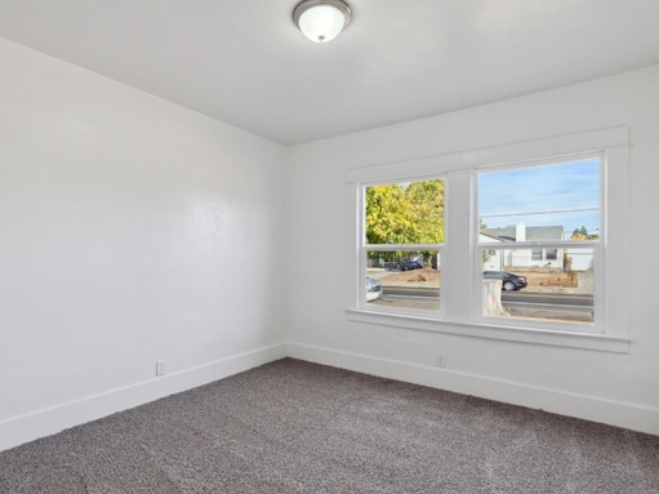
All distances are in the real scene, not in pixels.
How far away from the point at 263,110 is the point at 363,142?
1168 millimetres

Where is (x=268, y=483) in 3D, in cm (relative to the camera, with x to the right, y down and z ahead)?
(-34, 130, 210)

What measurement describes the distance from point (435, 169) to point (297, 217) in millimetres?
1689

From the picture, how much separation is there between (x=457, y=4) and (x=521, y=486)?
2.63 meters

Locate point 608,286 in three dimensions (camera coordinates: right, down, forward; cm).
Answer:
(207, 30, 303)

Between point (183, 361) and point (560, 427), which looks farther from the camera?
point (183, 361)

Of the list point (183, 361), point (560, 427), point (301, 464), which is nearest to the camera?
point (301, 464)

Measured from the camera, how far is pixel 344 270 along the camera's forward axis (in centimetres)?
427

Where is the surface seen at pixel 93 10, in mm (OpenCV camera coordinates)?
(-1311, -1309, 2056)

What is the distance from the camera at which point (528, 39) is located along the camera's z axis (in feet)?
8.09

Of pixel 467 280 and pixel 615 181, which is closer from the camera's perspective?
pixel 615 181

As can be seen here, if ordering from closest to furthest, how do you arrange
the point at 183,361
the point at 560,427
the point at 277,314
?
the point at 560,427
the point at 183,361
the point at 277,314

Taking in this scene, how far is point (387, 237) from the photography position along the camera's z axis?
13.6 ft

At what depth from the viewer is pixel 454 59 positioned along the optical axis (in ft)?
8.83

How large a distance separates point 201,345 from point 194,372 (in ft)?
0.83

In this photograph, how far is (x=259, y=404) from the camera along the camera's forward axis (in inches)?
124

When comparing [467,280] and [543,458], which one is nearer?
[543,458]

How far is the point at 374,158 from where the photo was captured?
162 inches

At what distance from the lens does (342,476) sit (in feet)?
7.20

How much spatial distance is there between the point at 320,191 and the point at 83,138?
2433mm

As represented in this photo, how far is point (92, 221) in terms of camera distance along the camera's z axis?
2.76 m

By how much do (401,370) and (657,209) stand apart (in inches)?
94.3

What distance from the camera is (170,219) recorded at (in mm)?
3348
